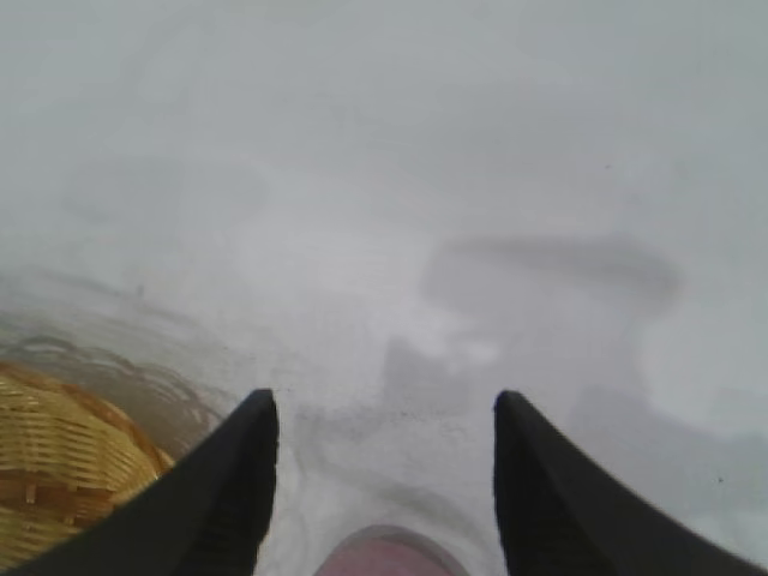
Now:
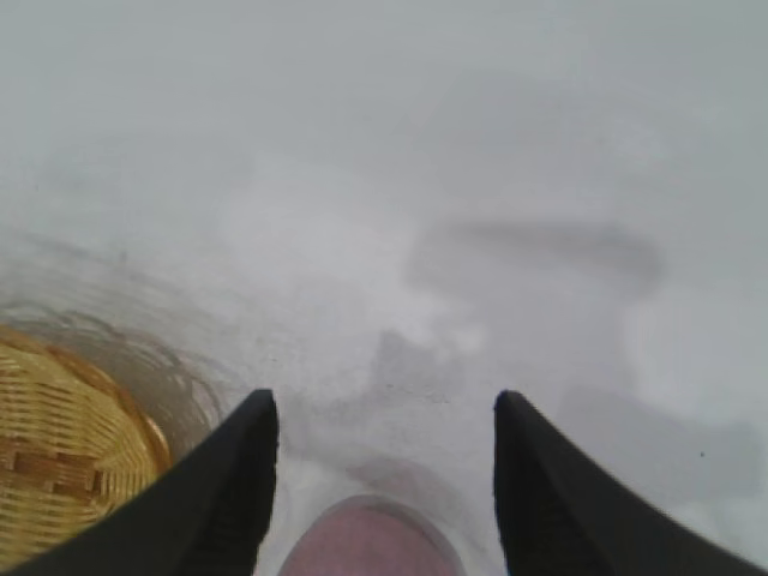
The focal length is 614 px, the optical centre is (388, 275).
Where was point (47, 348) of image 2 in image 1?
[63, 386]
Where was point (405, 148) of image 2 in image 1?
[411, 176]
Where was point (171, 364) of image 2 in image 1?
[187, 397]
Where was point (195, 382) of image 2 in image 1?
[211, 415]
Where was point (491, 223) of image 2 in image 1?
[499, 248]
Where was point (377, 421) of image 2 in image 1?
[391, 450]
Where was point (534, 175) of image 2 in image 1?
[541, 199]
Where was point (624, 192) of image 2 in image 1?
[632, 214]
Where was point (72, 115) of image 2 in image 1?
[88, 155]
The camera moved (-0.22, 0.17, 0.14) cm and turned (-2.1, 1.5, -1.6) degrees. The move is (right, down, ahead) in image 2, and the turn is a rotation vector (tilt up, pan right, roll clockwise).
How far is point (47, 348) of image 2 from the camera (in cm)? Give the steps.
In image 1: (63, 386)
Lens distortion: small
With the camera's turn undone = (63, 386) rotated by (2.1, -1.5, 1.6) degrees = (41, 355)
Disparity in y = 355 - 348 = 7 px, too small to triangulate
Depth ≈ 21.2 cm
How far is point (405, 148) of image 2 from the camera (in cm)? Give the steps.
In image 1: (411, 176)
Lens distortion: small
With the camera's turn undone = (411, 176) rotated by (2.1, -1.5, 1.6) degrees = (398, 153)
Disparity in x = 398 - 405 = -7 px, too small to triangulate
Depth ≈ 22.9 cm
